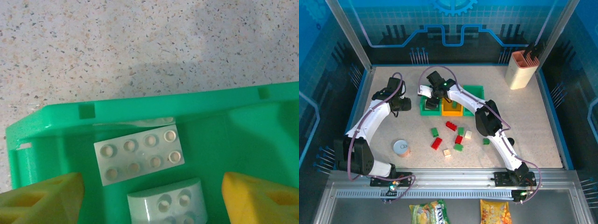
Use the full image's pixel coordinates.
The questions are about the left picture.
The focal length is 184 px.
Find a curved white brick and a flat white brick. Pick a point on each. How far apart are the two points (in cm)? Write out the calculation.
Curved white brick: at (168, 205), depth: about 13.3 cm
Flat white brick: at (138, 154), depth: about 13.5 cm
Offset in the image plane: about 4.3 cm
Depth offset = 13.5 - 13.3 = 0.2 cm
Total distance = sqrt(offset in the image plane^2 + depth offset^2) = sqrt(4.3^2 + 0.2^2) = 4.3 cm
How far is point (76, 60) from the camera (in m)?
0.16
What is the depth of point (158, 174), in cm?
15.5
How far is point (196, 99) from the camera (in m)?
0.09
